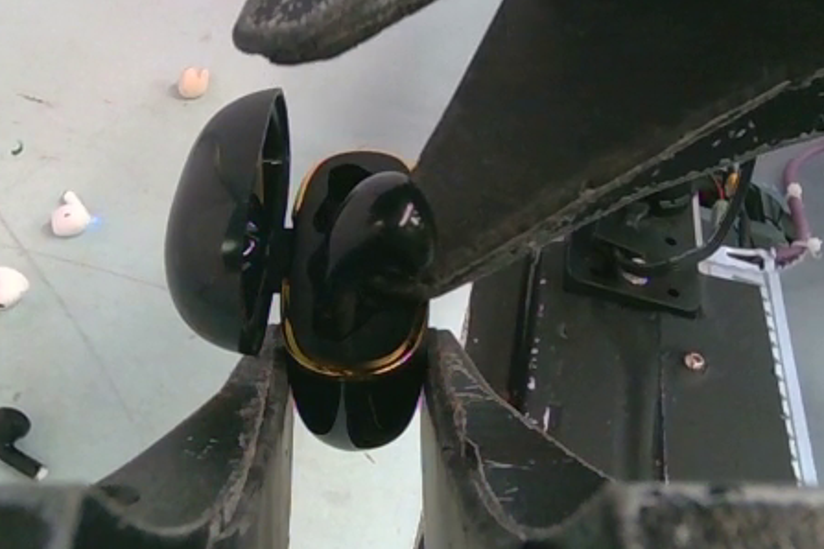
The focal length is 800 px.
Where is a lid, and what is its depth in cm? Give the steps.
Position in the image: (229, 199)
Endpoints: (169, 209), (283, 223)
Apparent span = √((283 − 169)² + (223 − 209)²) = 115 px
True span ≈ 1.7 cm
Depth = focal length × true span / apparent span = 800 × 1.7 / 115 = 11.8 cm
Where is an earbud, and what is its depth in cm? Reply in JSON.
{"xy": [2, 275], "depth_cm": 34.3}
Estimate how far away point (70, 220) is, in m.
0.379
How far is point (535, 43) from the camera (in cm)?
14.1
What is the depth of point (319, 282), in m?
0.120
